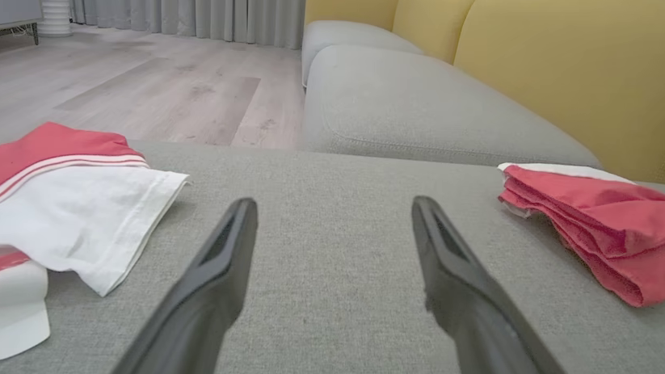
### What's the z-distance of the surface at (x=56, y=193) from the camera? In metres, please. Digits only.
0.271

### How far is the surface at (x=73, y=53) from me, looking through this camera? In metres, please. Digits only.
2.392

### Work out whether the surface at (x=75, y=22) or the surface at (x=221, y=86) is the more distant one.
surface at (x=75, y=22)

### If you measured from the camera, would the surface at (x=574, y=199) or the surface at (x=39, y=217) be closer?
surface at (x=39, y=217)

### I'd like the distance from the camera to the surface at (x=343, y=174). In metres, please. Digits only.
0.427

### Find the real distance, not the image one, between the surface at (x=39, y=217) and the surface at (x=73, y=53). In metres, please. Digits only.
2.696

